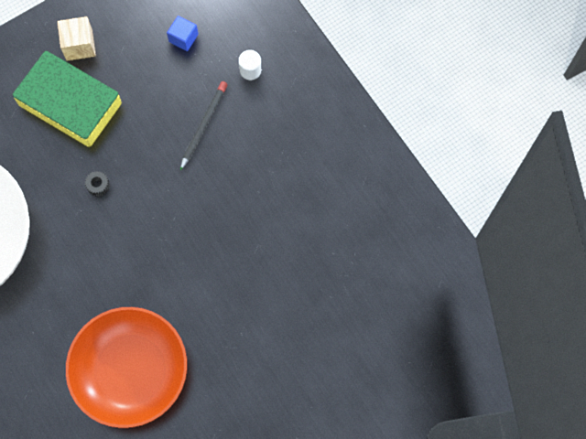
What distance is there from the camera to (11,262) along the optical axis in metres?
1.259

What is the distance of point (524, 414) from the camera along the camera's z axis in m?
1.062

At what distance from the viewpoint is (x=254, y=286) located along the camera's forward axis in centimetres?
127.4

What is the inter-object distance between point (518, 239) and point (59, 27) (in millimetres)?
671

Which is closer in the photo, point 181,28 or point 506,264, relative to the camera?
point 506,264

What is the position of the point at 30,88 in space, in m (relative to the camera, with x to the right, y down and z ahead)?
(-0.328, -0.164, 1.316)

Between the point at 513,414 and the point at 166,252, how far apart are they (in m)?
0.455

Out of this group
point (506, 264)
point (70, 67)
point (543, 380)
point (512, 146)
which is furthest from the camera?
point (512, 146)

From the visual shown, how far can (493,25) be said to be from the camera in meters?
2.273

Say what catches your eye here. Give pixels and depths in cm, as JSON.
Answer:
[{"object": "gear", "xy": [100, 188], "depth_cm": 129.5}, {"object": "bowl", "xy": [125, 367], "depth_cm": 124.1}]

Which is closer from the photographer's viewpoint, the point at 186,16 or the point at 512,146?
the point at 186,16

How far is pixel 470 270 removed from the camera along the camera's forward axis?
1281 millimetres

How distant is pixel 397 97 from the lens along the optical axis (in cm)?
222.3

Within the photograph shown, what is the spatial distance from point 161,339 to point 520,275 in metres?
0.455

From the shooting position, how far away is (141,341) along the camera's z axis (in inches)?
49.21

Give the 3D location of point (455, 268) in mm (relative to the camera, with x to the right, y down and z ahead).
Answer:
(198, 60, 1281)

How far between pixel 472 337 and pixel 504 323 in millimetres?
177

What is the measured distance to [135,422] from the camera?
1.195 metres
